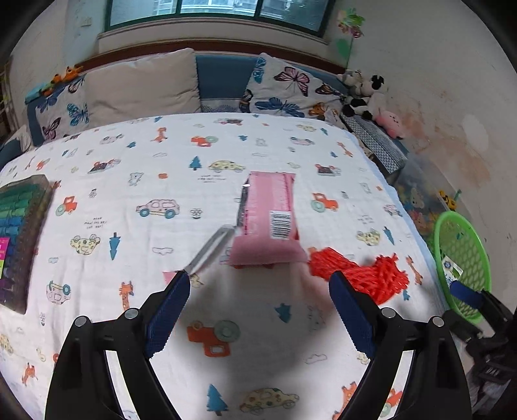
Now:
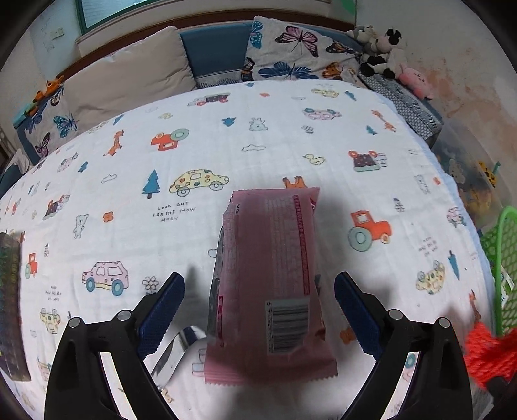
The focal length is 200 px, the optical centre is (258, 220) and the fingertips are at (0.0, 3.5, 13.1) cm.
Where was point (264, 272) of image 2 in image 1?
[269, 200]
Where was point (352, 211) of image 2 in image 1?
[313, 192]
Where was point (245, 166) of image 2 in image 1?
[253, 163]
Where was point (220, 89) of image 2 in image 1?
[235, 115]
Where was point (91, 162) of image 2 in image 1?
[139, 143]
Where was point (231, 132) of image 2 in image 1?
[245, 144]
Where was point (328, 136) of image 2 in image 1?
[304, 154]
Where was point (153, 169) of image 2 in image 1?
[196, 155]
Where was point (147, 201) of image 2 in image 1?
[193, 171]
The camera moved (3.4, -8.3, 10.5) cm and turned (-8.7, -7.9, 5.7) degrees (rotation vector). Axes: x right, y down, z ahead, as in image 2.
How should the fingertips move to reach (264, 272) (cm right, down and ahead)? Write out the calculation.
Same point in image 1: (269, 200)
Lens distortion: small
Without the rotation = (269, 200) rotated by (8.7, 7.9, -5.7) degrees = (294, 166)
Parallax in y = 166 - 272 = -106 px
Pixels from centre = 166 - 220 = -54 px
Depth = (focal length × move down - pixels from centre × move ahead) / parallax = (200 × (-8.3) - (-54) × 10.5) / (-106) = (-1660 - (-567)) / (-106) = -1093 / (-106) = 10.3 cm
Right of the camera = (x - centre x) × depth / focal length = (264 - 258) × 10.3 / 200 = 0.3 cm
Down from the camera = (y - centre y) × depth / focal length = (272 - 220) × 10.3 / 200 = 2.7 cm
From the fingertips = (right, down, depth) - fingertips = (0.3, 2.7, 10.3) - (0.0, 3.5, 13.1) = (0.3, -0.8, -2.8) cm
If I closed now, would that point be between the fingertips? maybe
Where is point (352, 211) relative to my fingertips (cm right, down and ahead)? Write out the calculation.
Same point in image 1: (313, 192)
Lens distortion: small
Without the rotation = (313, 192) rotated by (8.7, 7.9, -5.7) degrees = (342, 151)
Parallax in y = 151 - 211 = -60 px
Pixels from centre = 151 - 220 = -69 px
Depth = (focal length × move down - pixels from centre × move ahead) / parallax = (200 × (-8.3) - (-69) × 10.5) / (-60) = (-1660 - (-724.5)) / (-60) = -935.5 / (-60) = 15.6 cm
Right of the camera ≈ 8.0 cm
Down from the camera ≈ -0.8 cm
From the fingertips = (right, down, depth) - fingertips = (8.0, -0.8, 15.6) - (0.0, 3.5, 13.1) = (8.0, -4.3, 2.5) cm
If I closed now, would that point be between the fingertips? no
